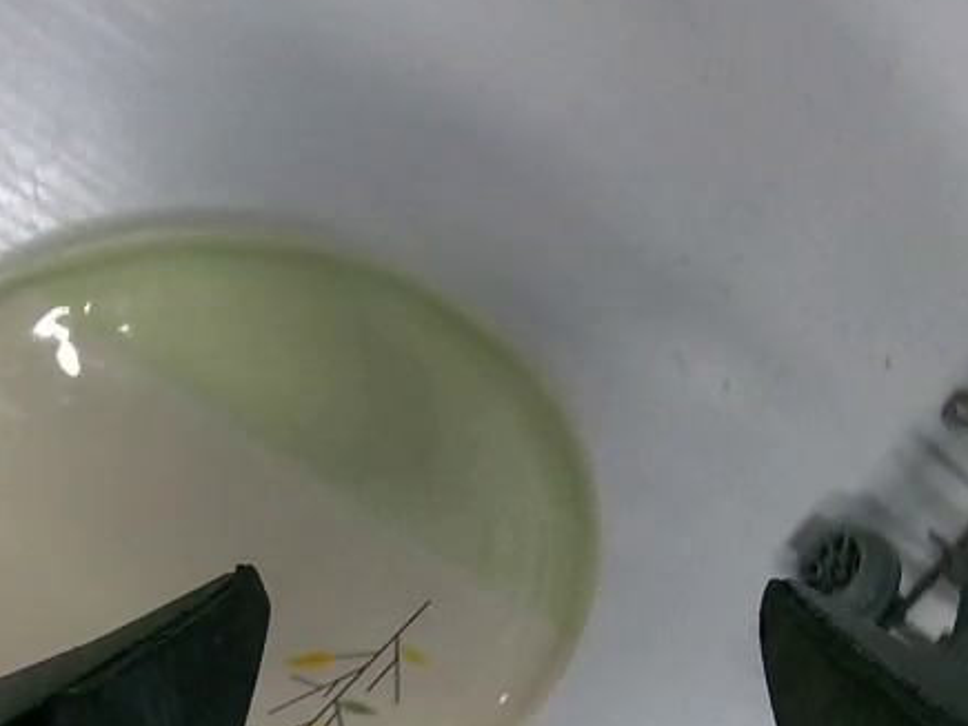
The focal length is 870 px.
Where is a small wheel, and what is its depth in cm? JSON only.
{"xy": [851, 562], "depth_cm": 28.7}
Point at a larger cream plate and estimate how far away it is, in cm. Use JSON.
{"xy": [140, 411], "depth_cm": 21.6}
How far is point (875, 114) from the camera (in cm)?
24.5
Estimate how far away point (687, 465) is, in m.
0.284
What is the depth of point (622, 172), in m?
0.231
